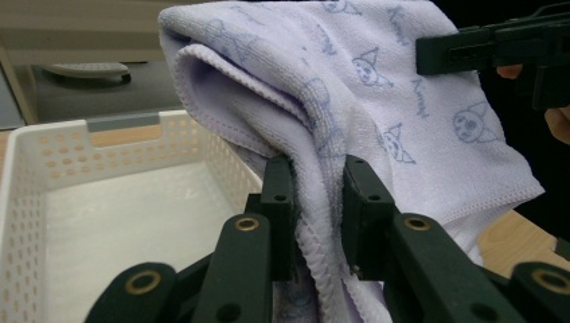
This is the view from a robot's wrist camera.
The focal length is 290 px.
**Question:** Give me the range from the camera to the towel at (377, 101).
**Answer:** 18.2 centimetres

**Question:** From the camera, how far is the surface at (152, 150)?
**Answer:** 38.5 centimetres

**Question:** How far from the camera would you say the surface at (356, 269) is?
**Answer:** 8.4 centimetres

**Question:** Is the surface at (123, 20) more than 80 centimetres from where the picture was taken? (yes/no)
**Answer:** Yes

